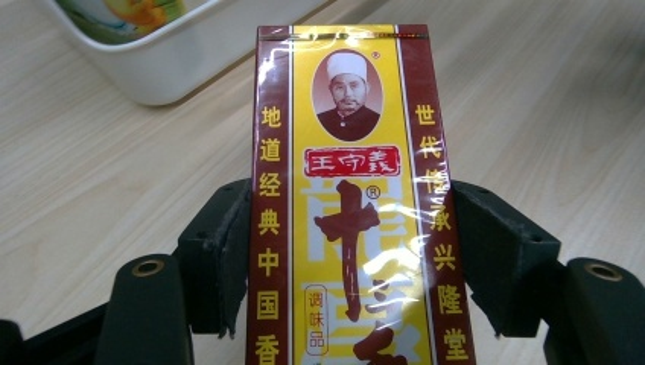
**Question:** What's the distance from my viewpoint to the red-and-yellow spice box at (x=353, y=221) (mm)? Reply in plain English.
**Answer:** The red-and-yellow spice box at (x=353, y=221) sits about 82 millimetres away.

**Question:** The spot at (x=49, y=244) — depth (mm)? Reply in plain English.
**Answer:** I'd estimate 159 millimetres.

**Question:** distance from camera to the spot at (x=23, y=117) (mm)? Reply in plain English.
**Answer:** Roughly 196 millimetres from the viewpoint.

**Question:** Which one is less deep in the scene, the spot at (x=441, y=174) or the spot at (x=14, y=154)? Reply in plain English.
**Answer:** The spot at (x=441, y=174) is closest.

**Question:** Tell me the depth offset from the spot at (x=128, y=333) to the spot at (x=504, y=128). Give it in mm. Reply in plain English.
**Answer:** It's 146 millimetres farther away.

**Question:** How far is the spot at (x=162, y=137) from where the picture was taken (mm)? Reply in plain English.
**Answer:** 189 millimetres or so.

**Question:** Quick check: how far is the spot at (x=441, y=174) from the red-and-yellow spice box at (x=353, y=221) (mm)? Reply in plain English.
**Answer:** Close to 27 millimetres.

